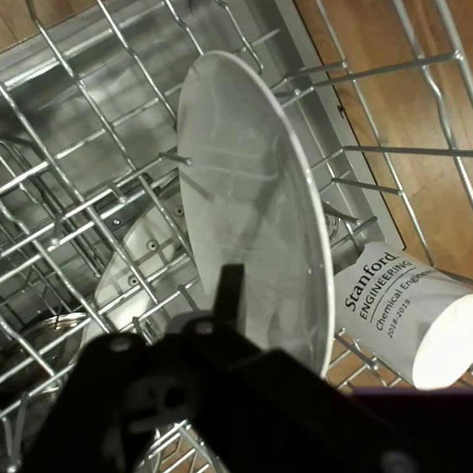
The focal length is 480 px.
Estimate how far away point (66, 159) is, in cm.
70.8
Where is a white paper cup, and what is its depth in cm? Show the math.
Pixel: (404, 315)
Edges: (376, 356), (440, 271)
Apparent size = √((440 − 376)² + (356 − 271)²) = 106 px
Actual size ≈ 7.7 cm
Distance = focal length × actual size ÷ apparent size = 480 × 7.7 ÷ 106 = 34.9 cm
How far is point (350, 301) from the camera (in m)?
0.366
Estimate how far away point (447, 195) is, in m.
1.148
